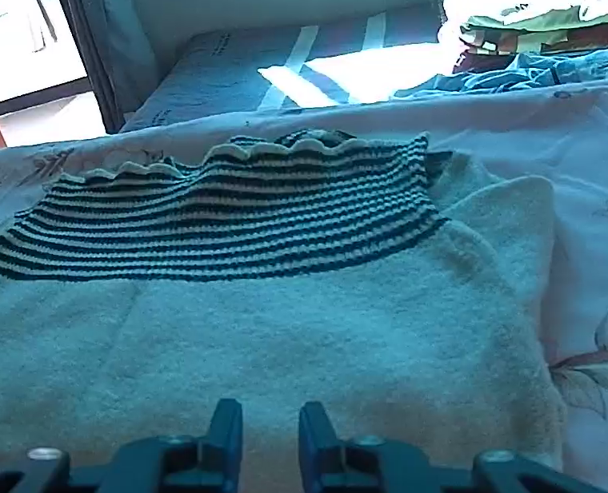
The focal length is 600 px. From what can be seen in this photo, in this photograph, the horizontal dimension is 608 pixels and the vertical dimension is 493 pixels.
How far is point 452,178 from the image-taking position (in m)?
0.356

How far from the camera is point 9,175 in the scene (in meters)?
0.543

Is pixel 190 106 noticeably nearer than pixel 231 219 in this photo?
No

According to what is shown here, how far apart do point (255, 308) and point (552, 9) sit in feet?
3.754

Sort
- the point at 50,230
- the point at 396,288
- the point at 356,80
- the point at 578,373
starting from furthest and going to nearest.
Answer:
1. the point at 356,80
2. the point at 50,230
3. the point at 396,288
4. the point at 578,373

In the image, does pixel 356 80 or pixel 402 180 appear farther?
pixel 356 80

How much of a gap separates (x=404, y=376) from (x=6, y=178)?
47.2cm

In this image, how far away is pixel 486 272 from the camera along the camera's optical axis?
26.6 centimetres

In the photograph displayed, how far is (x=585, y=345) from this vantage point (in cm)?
24.5

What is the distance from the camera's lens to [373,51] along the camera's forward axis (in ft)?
4.790

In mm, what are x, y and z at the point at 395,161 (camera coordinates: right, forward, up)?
(60, 382, 56)

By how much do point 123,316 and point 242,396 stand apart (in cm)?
9.7

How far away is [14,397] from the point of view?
0.903 feet

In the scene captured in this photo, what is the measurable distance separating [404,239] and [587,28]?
1.047 m

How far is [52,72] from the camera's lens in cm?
339.1

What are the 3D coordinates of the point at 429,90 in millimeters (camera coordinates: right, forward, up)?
(225, 1028, 280)

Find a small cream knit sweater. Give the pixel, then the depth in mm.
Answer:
(223, 338), 280 mm

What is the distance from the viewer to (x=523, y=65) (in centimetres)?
97.6
